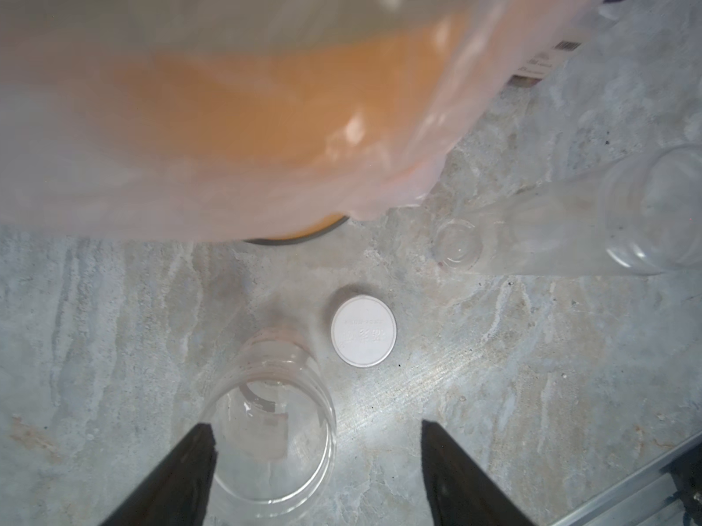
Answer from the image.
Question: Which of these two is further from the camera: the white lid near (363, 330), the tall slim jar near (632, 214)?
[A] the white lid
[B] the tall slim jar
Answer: [A] the white lid

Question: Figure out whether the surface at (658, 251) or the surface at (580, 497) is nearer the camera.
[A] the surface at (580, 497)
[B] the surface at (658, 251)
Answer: [B] the surface at (658, 251)

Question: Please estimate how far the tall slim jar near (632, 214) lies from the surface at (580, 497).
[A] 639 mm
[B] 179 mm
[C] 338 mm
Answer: [C] 338 mm

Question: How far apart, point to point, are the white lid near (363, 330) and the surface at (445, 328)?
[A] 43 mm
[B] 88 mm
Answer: [B] 88 mm

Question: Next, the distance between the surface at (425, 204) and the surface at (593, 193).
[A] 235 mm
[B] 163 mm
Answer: [B] 163 mm

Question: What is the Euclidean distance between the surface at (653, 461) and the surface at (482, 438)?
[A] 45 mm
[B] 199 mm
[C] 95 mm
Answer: [B] 199 mm

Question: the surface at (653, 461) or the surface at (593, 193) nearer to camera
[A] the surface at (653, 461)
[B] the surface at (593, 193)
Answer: [B] the surface at (593, 193)

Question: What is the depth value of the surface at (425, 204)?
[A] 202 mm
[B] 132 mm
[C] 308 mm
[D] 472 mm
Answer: [C] 308 mm

